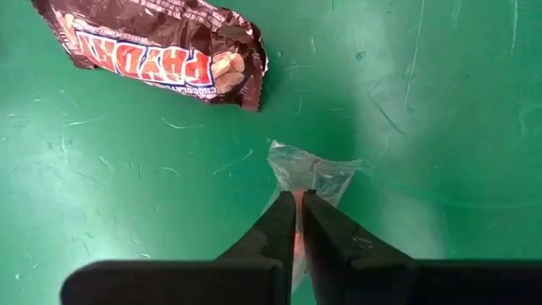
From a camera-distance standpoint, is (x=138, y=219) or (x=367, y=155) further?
(x=138, y=219)

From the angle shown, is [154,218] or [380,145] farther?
[154,218]

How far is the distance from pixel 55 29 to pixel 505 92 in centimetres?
17.4

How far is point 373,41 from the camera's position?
0.105 m

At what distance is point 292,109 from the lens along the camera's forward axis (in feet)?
0.377

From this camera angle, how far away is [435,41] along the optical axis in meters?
0.101

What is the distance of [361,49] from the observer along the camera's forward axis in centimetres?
10.6

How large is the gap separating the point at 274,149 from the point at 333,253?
2.39 inches

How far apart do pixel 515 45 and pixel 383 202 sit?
0.242 ft

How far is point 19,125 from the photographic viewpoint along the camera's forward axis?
5.56 inches

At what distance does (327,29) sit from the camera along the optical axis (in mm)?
107

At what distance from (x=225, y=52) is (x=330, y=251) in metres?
0.073

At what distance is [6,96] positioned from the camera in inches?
5.49

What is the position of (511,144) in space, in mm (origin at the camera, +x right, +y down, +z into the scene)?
(90, -4, 102)

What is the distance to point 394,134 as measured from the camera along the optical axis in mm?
109

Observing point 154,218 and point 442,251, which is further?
point 154,218

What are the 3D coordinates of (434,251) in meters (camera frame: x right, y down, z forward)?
(0.068, 0.040, 0.114)

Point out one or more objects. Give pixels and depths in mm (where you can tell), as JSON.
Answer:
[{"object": "clear-wrapped candy", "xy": [312, 176]}, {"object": "brown PayDay bar", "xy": [161, 51], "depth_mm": 98}]
